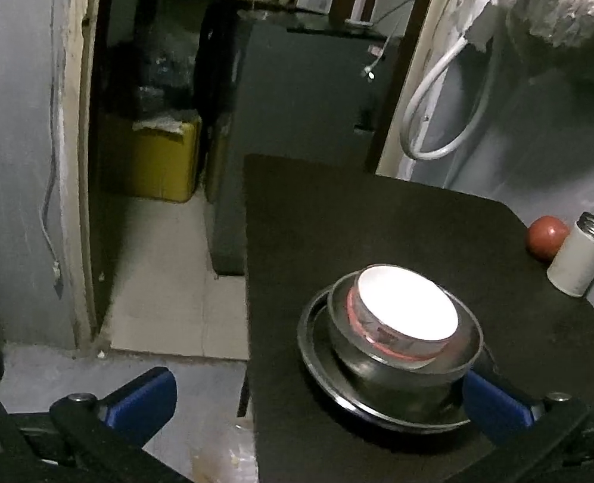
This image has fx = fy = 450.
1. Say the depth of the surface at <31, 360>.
The camera is 107.8 cm from the surface at <31, 360>.
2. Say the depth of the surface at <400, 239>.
The camera is 54.9 cm from the surface at <400, 239>.
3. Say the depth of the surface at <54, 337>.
The camera is 112.2 cm from the surface at <54, 337>.
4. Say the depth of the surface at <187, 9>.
The camera is 174.4 cm from the surface at <187, 9>.
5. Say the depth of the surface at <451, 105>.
The camera is 88.6 cm from the surface at <451, 105>.
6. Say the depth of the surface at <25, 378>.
The camera is 102.2 cm from the surface at <25, 378>.
